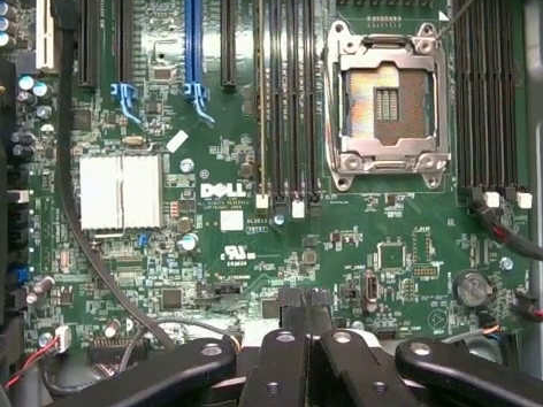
> Keeping the Dell logo where it is, which way must the ribbed silver heatsink be moved to reach it, right or left?
right
> In the photo, is the Dell logo right or left of the empty CPU socket?
left
> To get the ribbed silver heatsink to the empty CPU socket, which way does it have to go in the frame: down or up?
up
